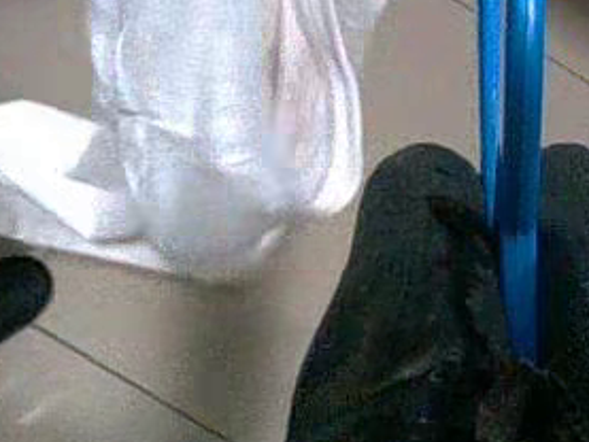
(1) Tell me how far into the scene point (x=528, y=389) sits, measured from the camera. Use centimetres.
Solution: 6.3
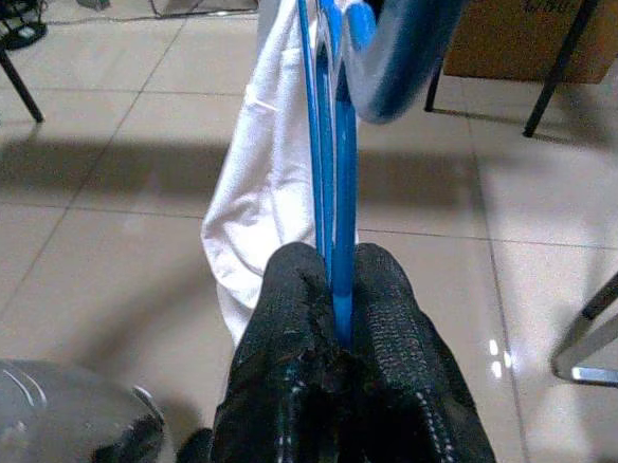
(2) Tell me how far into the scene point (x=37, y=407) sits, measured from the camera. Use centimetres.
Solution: 31.5
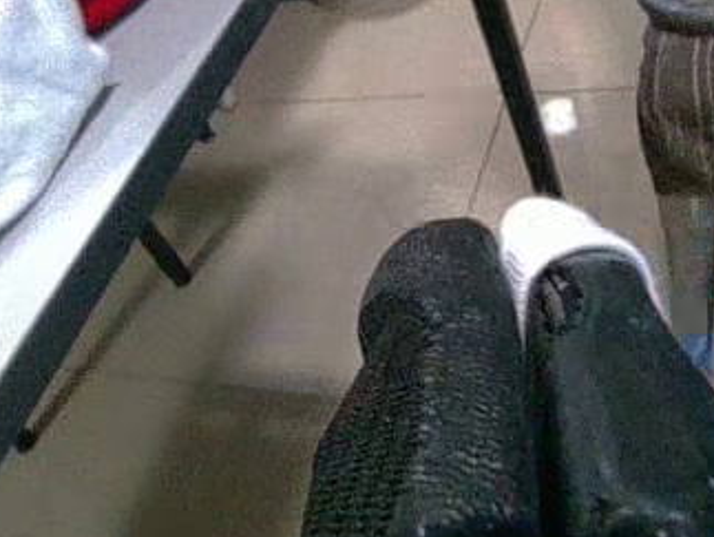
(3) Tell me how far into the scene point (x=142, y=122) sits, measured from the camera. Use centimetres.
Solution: 30.6
